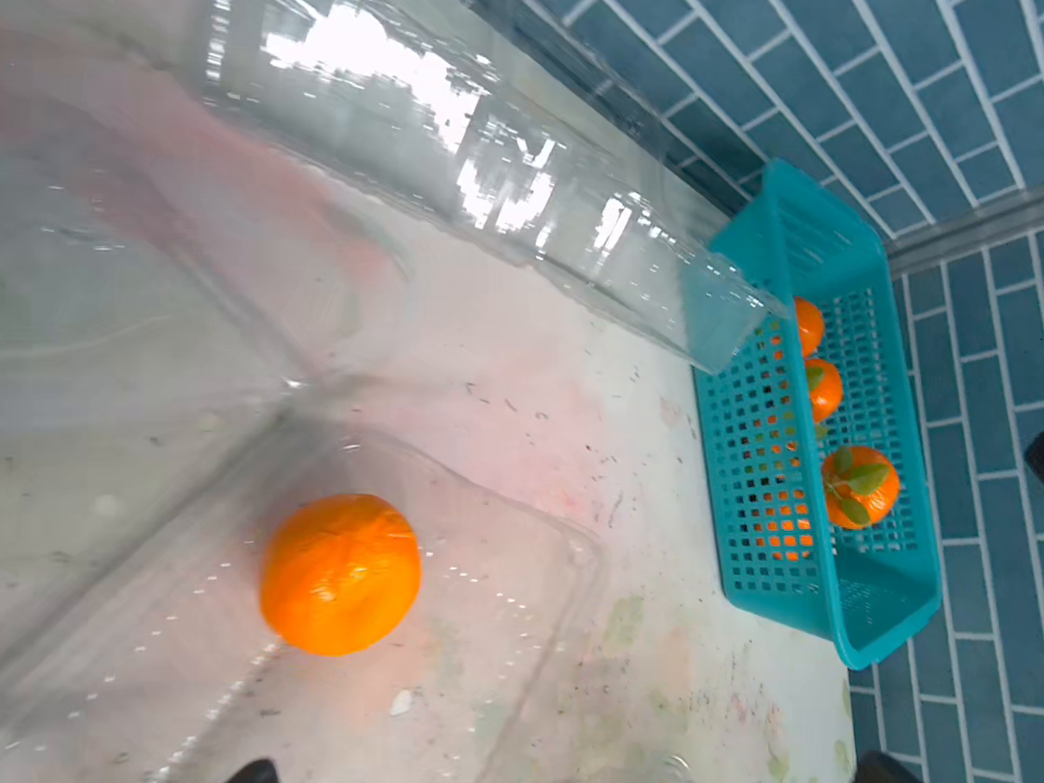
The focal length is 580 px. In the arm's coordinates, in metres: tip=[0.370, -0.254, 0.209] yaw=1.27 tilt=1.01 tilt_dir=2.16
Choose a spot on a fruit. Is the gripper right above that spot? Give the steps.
Fruit: pixel (340, 565)
Going straight down, the gripper lands at: (215, 662)
Offset right in the picture ≈ 0.020 m
Offset up in the picture ≈ 0.033 m
Picture right, in the arm's axes = (cos(yaw), sin(yaw)) = (cos(1.27), sin(1.27)) = (0.296, 0.955)
Picture up, in the arm's axes = (-sin(yaw), cos(yaw)) = (-0.955, 0.296)
Move = offset right × picture right + offset up × picture up = 0.020 × (0.296, 0.955) + 0.033 × (-0.955, 0.296) = (-0.026, 0.029) m
New position = tip + move = (0.370, -0.254) + (-0.026, 0.029) = (0.344, -0.225) m
Distance to move = √((-0.026)² + 0.029²) = 0.039 m
Lined up (within 0.02 m)? 0.039 ≥ 0.02, so no
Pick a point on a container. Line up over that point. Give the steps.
Container: pixel (777, 568)
Going straight down, the gripper lands at: (215, 662)
Offset right in the picture ≈ 0.355 m
Offset up in the picture ≈ 0.039 m
Picture right, in the arm's axes = (cos(yaw), sin(yaw)) = (cos(1.27), sin(1.27)) = (0.296, 0.955)
Picture up, in the arm's axes = (-sin(yaw), cos(yaw)) = (-0.955, 0.296)
Move = offset right × picture right + offset up × picture up = 0.355 × (0.296, 0.955) + 0.039 × (-0.955, 0.296) = (0.068, 0.351) m
New position = tip + move = (0.370, -0.254) + (0.068, 0.351) = (0.438, 0.097) m
Distance to move = √(0.068² + 0.351²) = 0.358 m
Lined up before the move (within 0.02 m)? 0.358 ≥ 0.02, so no
